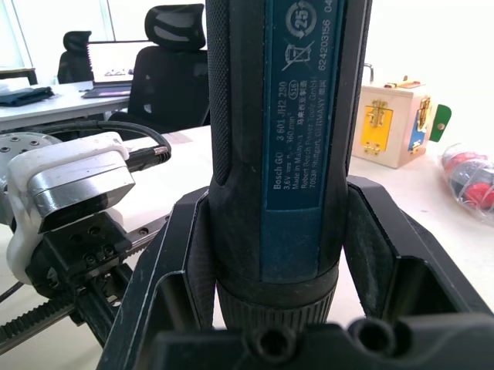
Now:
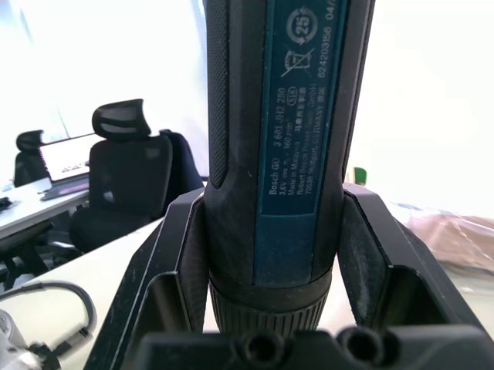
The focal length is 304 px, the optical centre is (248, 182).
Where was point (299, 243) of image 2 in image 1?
on the gripper
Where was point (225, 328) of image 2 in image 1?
on the gripper
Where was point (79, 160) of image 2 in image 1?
[123, 66]
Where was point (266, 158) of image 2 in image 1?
moved
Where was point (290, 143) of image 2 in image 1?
moved
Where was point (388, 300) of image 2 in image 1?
on the gripper
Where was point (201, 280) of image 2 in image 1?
on the gripper
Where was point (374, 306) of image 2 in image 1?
on the gripper
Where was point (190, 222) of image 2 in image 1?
on the gripper
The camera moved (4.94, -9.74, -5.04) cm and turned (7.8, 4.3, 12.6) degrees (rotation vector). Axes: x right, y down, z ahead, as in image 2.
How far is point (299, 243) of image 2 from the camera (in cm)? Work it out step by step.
Match in image 1: it moves with the camera, so can't triangulate
Depth ≈ 7.4 cm
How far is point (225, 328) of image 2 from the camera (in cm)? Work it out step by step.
Match in image 1: it moves with the camera, so can't triangulate
Depth ≈ 9.1 cm
